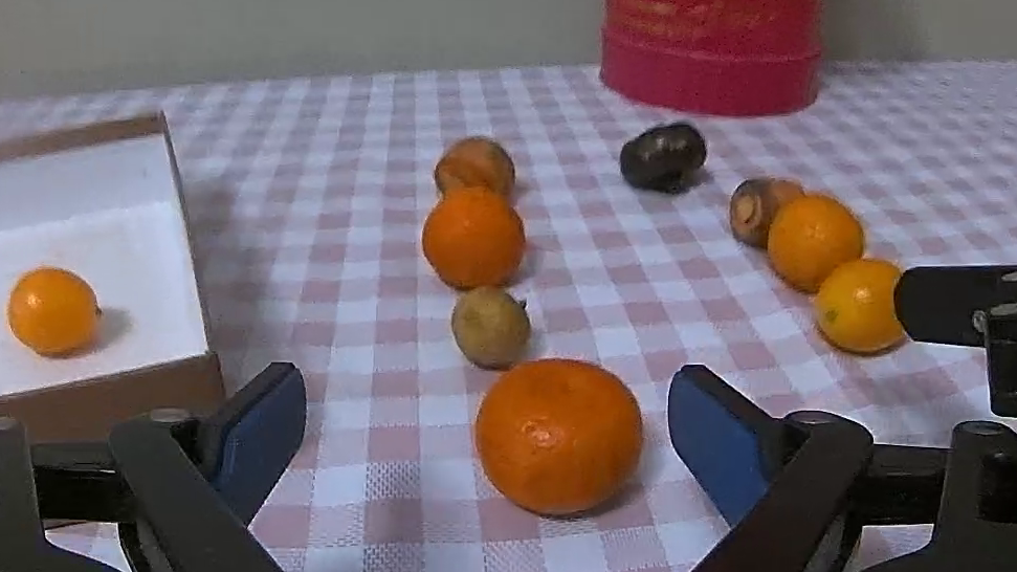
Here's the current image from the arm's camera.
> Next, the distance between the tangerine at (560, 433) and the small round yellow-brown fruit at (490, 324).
2.6 in
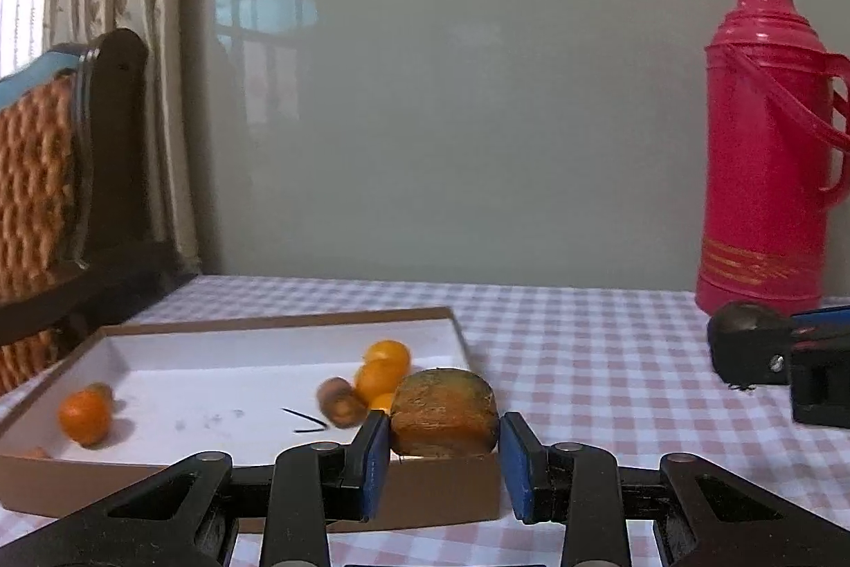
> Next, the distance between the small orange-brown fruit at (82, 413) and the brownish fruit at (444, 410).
11.7 in
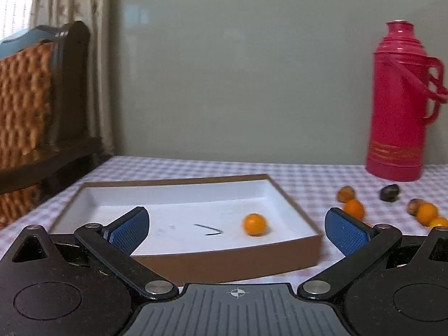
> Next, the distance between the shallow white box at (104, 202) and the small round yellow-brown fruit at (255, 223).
10.2 in
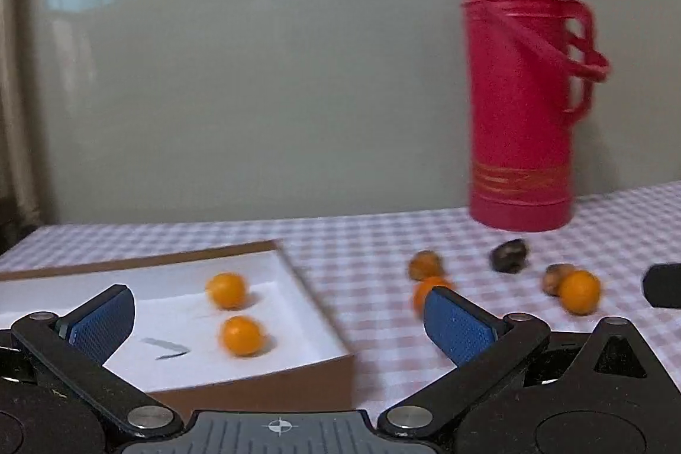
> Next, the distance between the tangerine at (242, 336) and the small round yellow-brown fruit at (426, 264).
7.5 in
